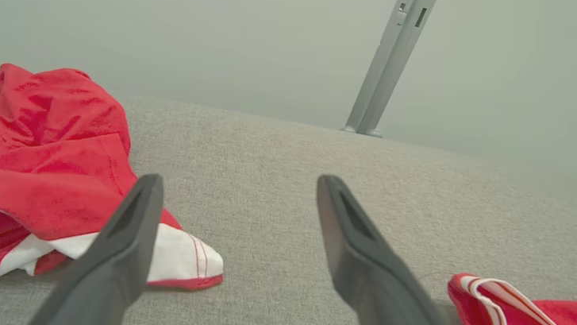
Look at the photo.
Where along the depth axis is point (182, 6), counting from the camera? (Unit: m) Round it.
Approximately 0.68 m.
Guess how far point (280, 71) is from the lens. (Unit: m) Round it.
I'd estimate 0.77 m.
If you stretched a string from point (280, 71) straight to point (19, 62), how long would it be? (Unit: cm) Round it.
Best guess: 51 cm.
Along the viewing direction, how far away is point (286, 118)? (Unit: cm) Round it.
The camera is 83 cm from point (286, 118).
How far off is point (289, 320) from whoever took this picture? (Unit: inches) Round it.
About 10 in.
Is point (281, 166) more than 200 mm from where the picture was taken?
yep
